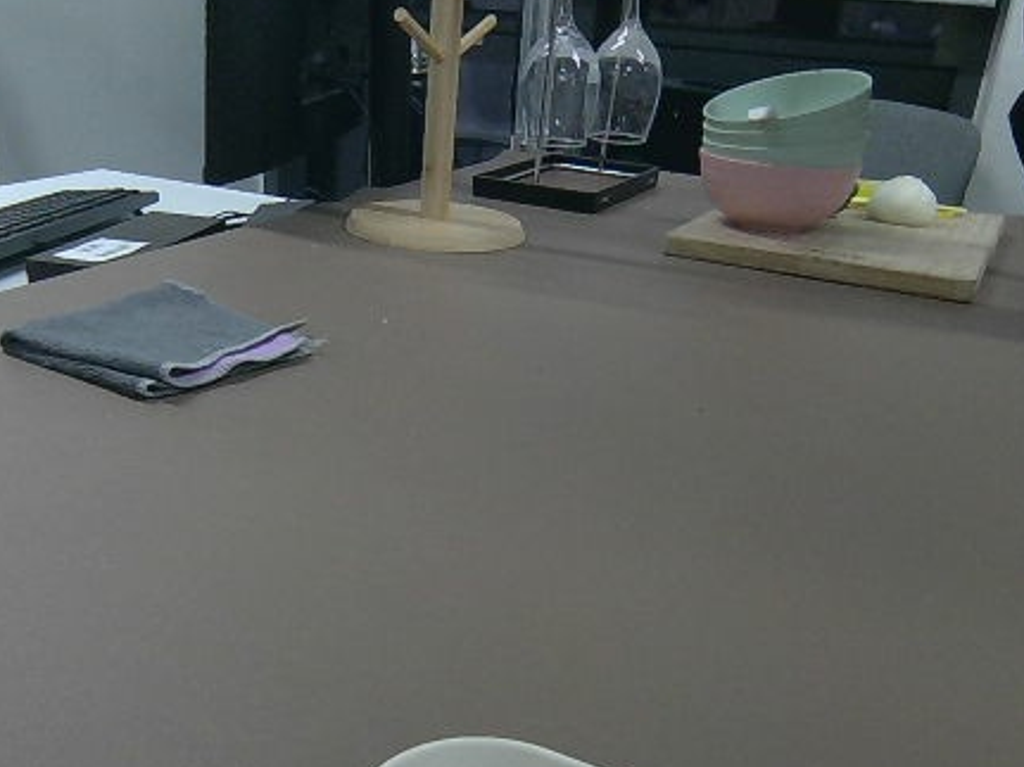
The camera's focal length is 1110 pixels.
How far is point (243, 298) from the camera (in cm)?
71.8
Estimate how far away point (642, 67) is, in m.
1.124
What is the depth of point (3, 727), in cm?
30.7
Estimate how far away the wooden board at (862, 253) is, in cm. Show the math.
True size ≈ 25.7 cm
Edge pixels: (666, 247), (989, 258)
Size in the image = √((989 - 666)² + (258 - 247)²) = 323 px
Distance from the camera = focal length · true size / size in the image = 1110 · 25.7 / 323 = 88.3 cm
